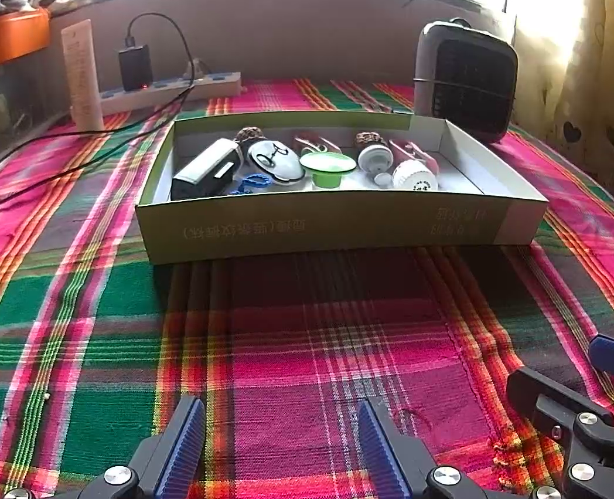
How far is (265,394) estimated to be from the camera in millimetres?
123

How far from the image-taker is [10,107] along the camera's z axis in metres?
0.39

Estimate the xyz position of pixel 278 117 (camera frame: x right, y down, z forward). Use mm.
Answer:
(-21, -109, 282)

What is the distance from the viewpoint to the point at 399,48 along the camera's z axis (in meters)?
0.62

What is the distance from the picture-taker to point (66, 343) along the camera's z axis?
0.439 feet

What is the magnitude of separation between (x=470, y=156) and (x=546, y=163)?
0.20 m

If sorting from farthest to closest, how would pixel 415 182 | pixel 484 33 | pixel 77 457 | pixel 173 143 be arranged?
pixel 484 33 > pixel 173 143 > pixel 415 182 > pixel 77 457

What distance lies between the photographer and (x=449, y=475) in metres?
0.07

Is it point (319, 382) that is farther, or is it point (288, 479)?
point (319, 382)

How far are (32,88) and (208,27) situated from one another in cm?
32.1

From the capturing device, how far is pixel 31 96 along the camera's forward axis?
1.466ft

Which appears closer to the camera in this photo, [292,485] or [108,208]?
[292,485]

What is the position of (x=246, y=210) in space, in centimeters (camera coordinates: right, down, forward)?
(-2.7, -1.8, 16.5)

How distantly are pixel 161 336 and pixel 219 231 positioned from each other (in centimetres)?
5.6

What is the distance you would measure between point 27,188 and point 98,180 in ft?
0.24

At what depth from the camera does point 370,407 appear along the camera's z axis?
10.2cm

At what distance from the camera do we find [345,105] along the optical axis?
0.45m

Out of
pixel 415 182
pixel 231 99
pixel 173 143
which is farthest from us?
pixel 231 99

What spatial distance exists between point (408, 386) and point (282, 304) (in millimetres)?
66

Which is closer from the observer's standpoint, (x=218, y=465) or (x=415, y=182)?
(x=218, y=465)

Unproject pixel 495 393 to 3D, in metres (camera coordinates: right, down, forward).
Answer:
(0.079, 0.056, 0.126)

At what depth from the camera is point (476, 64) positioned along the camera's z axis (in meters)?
0.32

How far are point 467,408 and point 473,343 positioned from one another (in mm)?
35
